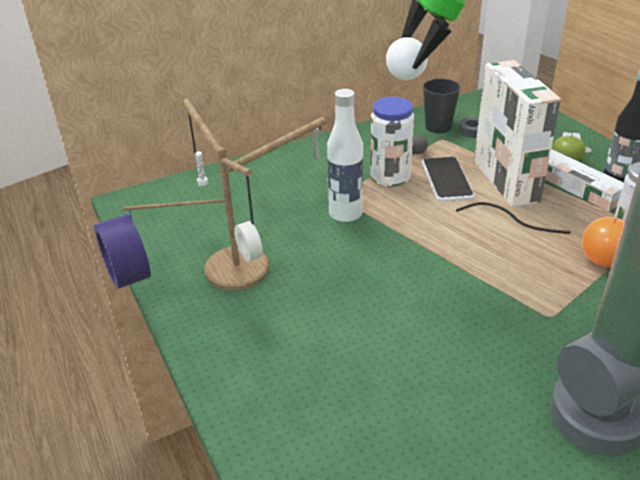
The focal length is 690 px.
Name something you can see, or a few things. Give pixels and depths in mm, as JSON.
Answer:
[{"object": "ball", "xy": [404, 59], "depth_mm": 934}]

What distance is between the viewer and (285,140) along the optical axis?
1.025 meters

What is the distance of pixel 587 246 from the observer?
1079 millimetres

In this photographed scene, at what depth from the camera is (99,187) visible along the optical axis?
4.780 feet

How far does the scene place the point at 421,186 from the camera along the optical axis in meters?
1.301

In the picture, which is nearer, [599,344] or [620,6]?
[599,344]

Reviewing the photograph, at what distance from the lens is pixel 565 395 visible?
0.852 metres

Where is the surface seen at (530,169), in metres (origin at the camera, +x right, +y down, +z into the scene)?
(0.365, -0.122, 1.195)

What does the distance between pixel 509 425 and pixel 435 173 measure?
58.3 cm

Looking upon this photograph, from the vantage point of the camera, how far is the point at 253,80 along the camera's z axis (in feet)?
4.898

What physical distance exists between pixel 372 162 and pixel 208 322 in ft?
1.510

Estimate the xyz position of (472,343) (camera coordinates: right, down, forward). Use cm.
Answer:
(21.6, 14.6, 97.5)

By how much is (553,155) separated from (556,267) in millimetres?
294

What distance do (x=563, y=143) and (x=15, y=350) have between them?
1819 millimetres

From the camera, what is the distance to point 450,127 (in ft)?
4.820

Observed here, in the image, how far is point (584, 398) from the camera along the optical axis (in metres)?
0.801

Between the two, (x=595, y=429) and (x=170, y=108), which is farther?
(x=170, y=108)

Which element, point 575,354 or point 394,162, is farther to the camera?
point 394,162
